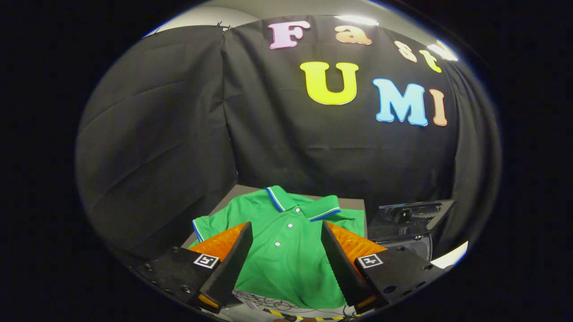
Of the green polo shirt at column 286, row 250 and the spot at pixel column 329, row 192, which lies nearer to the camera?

green polo shirt at column 286, row 250

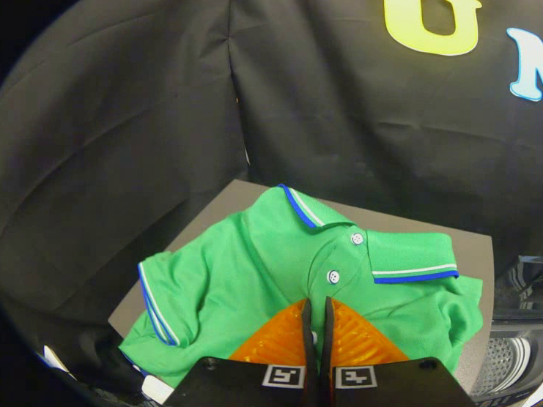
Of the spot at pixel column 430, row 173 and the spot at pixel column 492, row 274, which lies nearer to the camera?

spot at pixel column 492, row 274

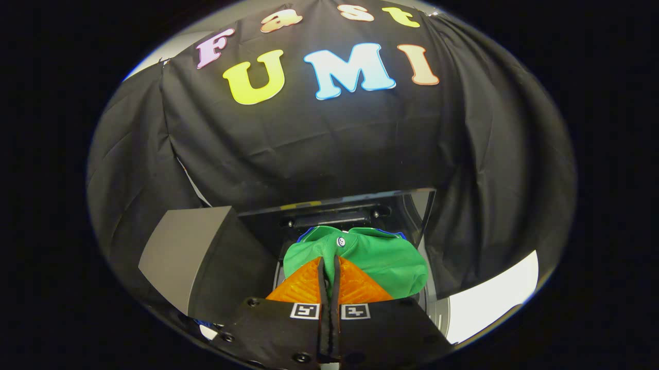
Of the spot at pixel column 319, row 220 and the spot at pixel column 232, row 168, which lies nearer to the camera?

spot at pixel column 319, row 220

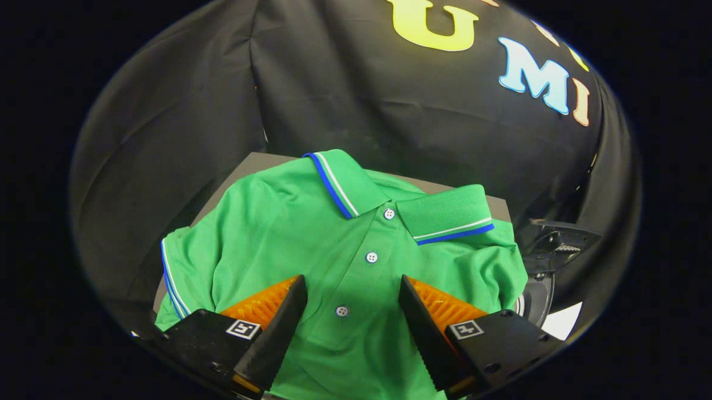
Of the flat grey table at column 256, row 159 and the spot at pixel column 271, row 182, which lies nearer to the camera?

spot at pixel column 271, row 182

